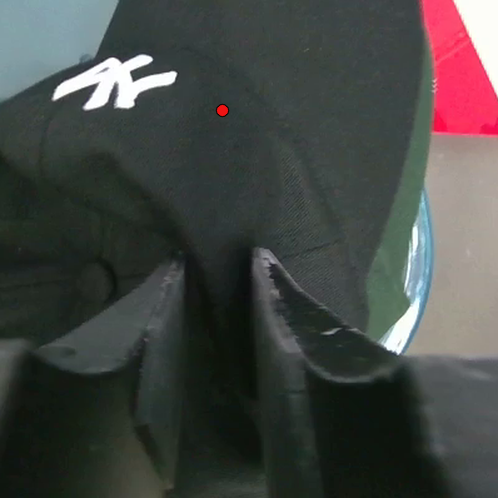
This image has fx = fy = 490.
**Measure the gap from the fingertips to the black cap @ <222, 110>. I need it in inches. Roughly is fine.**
2 inches

